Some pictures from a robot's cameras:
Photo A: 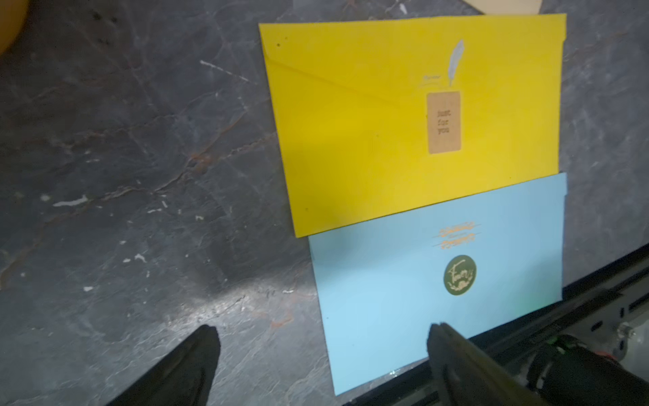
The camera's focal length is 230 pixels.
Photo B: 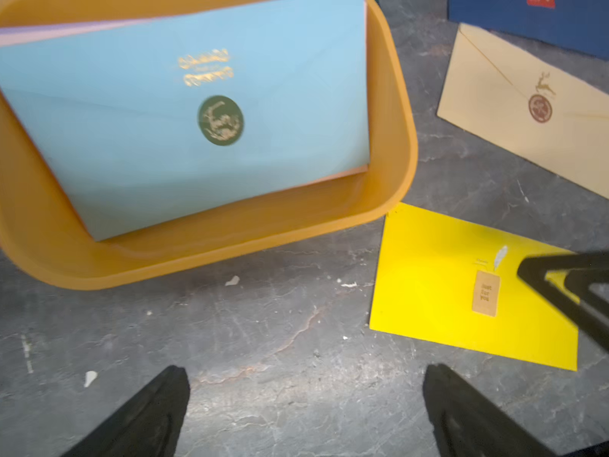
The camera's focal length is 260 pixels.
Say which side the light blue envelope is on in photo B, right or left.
left
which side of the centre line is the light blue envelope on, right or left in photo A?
right
